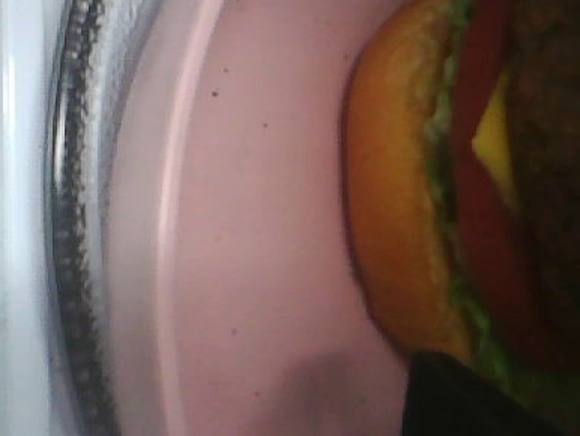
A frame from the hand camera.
Which way must you shift to be aligned with the burger: left or right? -> Right, judging by the image.
Teleop question: on the wrist feed, do I drive up or down to aim at the burger? -> The answer is up.
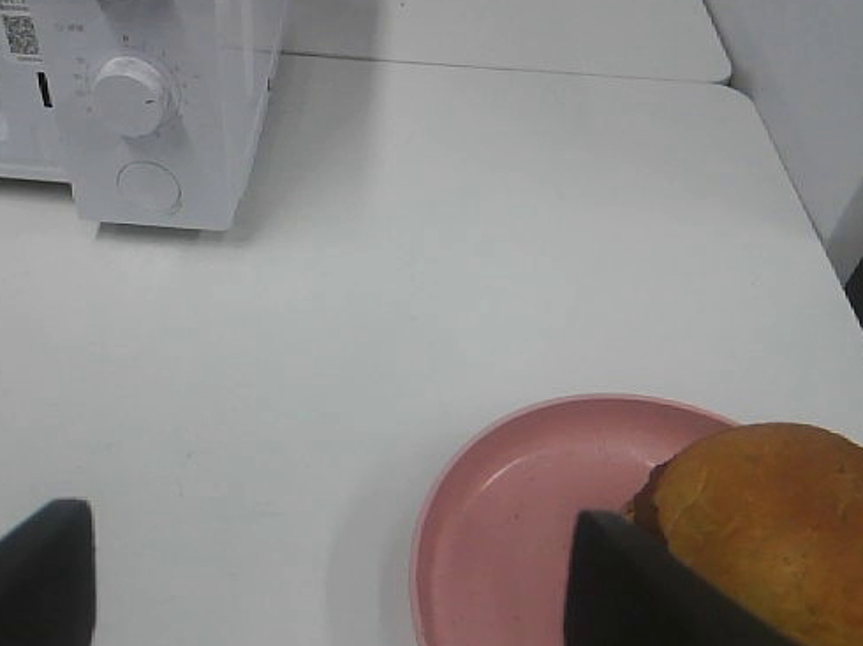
Which way must you shift to be aligned with the round button at x=147, y=183: left or right? -> Left, judging by the image.
Teleop question: on the wrist feed, do I drive up or down to aim at the knob at x=131, y=88? -> The answer is up.
